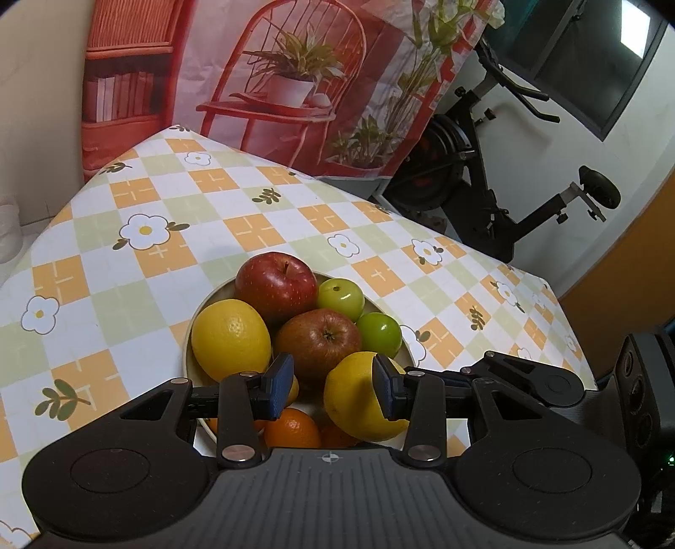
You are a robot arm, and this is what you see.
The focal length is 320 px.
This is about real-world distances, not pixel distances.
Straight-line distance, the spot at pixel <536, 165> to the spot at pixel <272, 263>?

Approximately 59 inches.

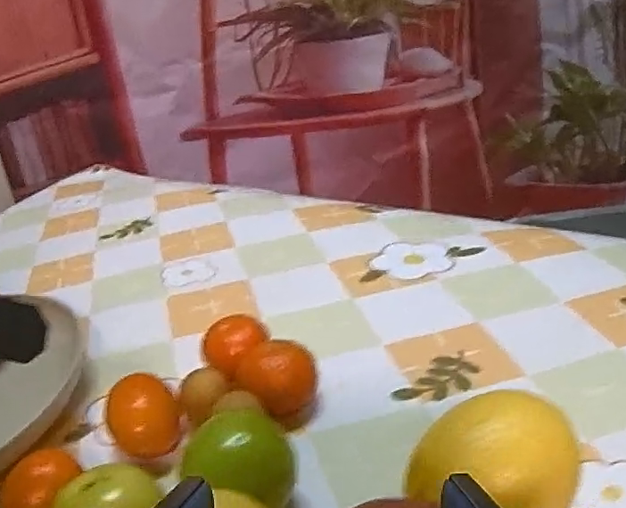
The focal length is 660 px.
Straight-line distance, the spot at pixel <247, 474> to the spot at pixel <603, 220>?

Approximately 43 inches.

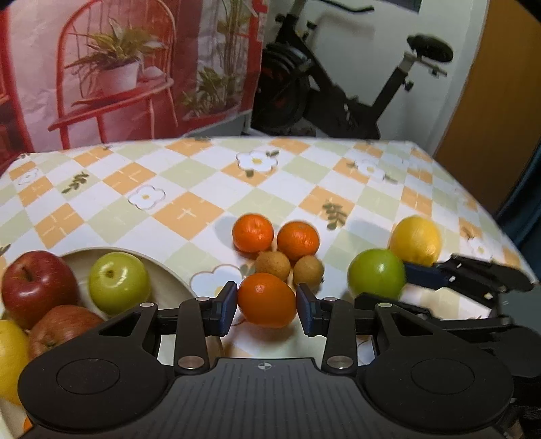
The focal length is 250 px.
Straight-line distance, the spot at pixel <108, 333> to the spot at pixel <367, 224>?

Approximately 11 inches.

